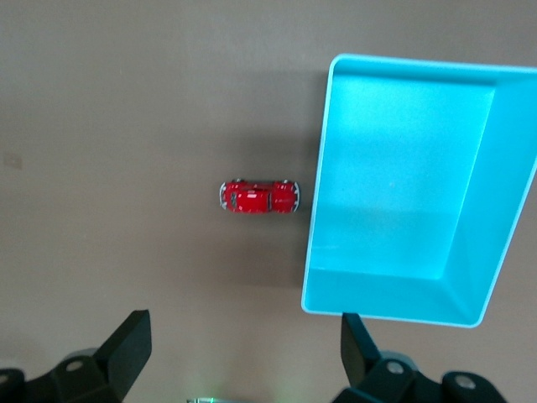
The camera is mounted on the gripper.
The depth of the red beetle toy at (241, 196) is 0.447 m.
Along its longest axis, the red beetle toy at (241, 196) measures 0.113 m.
